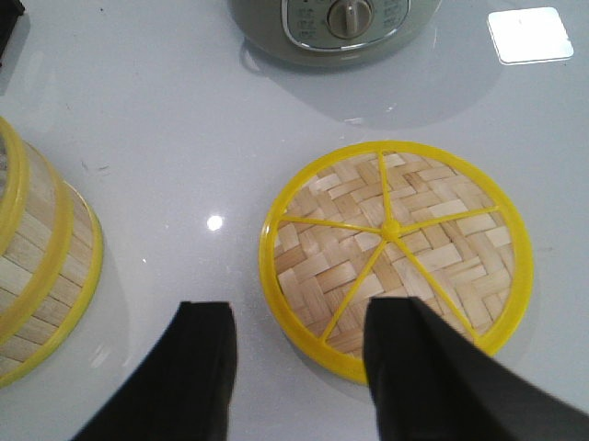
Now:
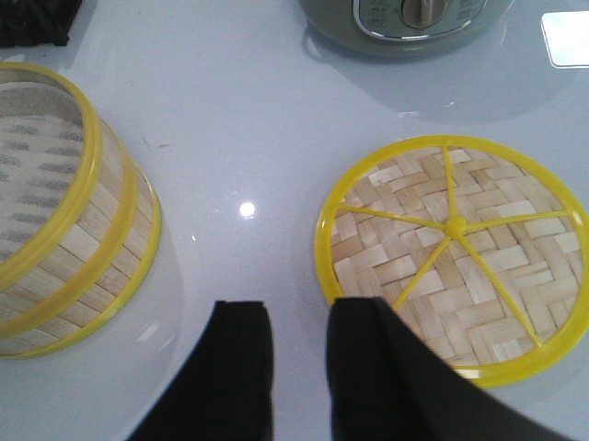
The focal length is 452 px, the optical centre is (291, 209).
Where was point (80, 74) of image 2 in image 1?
[15, 101]
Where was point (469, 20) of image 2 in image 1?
[395, 28]
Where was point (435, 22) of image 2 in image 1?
[362, 32]
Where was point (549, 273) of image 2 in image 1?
[482, 268]
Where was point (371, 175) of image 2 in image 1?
[311, 185]
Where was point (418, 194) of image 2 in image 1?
[355, 200]
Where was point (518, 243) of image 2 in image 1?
[451, 241]
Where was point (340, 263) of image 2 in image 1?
[283, 274]
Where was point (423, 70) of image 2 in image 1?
[359, 78]
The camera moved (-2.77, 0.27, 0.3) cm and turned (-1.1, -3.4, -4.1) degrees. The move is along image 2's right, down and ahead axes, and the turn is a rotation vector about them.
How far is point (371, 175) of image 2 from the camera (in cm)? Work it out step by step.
Same point in image 1: (311, 185)
Lens distortion: small
With the camera's turn undone = (311, 185) rotated by (1.1, 3.4, 4.1) degrees = (340, 179)
Shift in x = 340 − 371 = -31 px
Pixels from centre = 340 − 291 = 49 px
Depth = (focal length × move right − pixels from centre × move ahead) ÷ shift = (452 × (-2.77) − 49 × 0.3) ÷ (-31) = (-1252.04 − 14.7) ÷ (-31) = -1266.74 ÷ (-31) = 40.9 cm
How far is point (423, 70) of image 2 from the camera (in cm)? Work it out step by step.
Same point in image 1: (359, 78)
Lens distortion: small
With the camera's turn undone = (359, 78) rotated by (1.1, 3.4, 4.1) degrees = (397, 73)
Shift in x = 397 − 423 = -26 px
Pixels from centre = 397 − 291 = 106 px
Depth = (focal length × move right − pixels from centre × move ahead) ÷ shift = (452 × (-2.77) − 106 × 0.3) ÷ (-26) = (-1252.04 − 31.8) ÷ (-26) = -1283.84 ÷ (-26) = 49.4 cm
